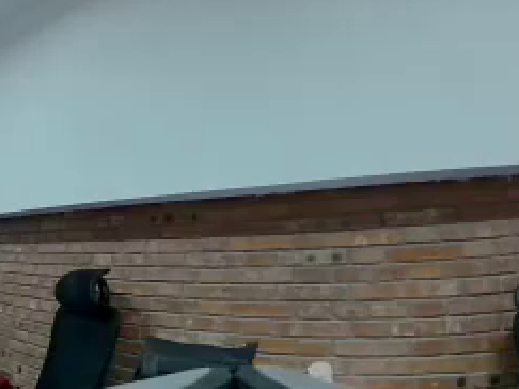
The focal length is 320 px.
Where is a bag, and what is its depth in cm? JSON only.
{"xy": [191, 360], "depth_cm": 77.4}
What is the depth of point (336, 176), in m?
0.929
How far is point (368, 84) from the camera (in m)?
0.936
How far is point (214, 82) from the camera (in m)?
1.150
